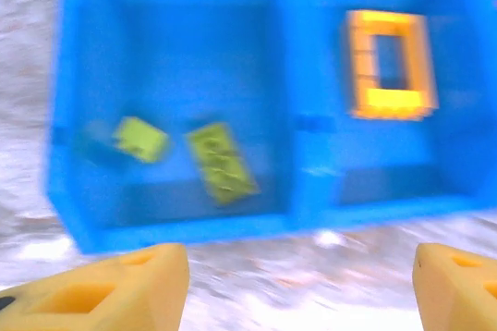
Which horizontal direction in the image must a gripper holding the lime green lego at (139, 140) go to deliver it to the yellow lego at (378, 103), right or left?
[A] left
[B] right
B
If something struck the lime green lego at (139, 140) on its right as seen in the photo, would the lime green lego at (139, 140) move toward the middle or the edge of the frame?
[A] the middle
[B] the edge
B
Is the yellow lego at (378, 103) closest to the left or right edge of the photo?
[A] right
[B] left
A
